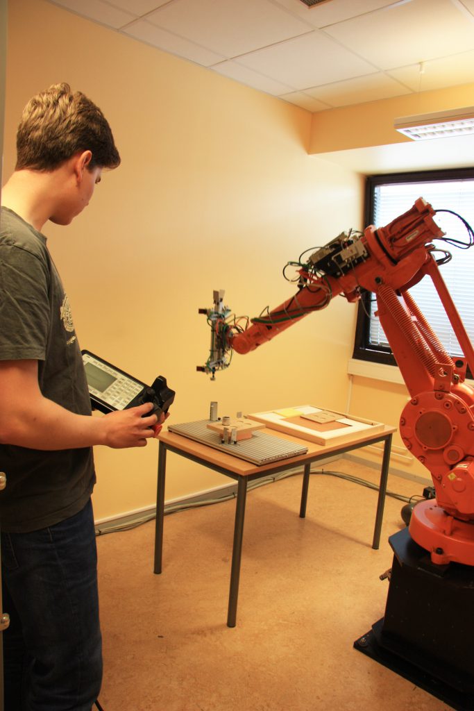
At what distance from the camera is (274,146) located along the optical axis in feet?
12.0

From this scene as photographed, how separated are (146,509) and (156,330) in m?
1.08

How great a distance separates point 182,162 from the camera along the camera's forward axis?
3.12 metres

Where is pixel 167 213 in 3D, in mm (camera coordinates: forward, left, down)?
(3096, 401, -820)

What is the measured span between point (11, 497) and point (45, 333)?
380mm

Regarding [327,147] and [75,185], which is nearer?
[75,185]

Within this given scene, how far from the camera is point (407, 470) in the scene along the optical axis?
4.28 m

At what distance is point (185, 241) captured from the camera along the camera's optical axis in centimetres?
322

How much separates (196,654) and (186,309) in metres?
1.88

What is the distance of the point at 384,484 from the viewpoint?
10.1 feet

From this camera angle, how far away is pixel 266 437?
8.59 feet

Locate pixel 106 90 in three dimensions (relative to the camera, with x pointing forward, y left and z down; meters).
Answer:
(2.72, 0.66, -1.34)

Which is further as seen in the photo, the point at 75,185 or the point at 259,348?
the point at 259,348

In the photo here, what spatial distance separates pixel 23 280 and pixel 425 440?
1612 mm

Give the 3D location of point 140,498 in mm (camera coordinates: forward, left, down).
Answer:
(3203, 577, 853)

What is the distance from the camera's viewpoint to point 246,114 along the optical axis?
135 inches

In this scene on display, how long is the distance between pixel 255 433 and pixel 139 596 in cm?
93

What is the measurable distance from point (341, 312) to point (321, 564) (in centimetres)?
226

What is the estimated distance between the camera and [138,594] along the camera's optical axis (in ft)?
8.23

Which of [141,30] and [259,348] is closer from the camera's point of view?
[141,30]

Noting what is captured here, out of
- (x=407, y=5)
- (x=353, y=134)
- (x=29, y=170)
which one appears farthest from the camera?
(x=353, y=134)

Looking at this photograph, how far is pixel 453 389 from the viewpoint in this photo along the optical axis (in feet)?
6.71

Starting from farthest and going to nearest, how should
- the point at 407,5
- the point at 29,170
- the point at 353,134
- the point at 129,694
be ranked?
the point at 353,134 → the point at 407,5 → the point at 129,694 → the point at 29,170
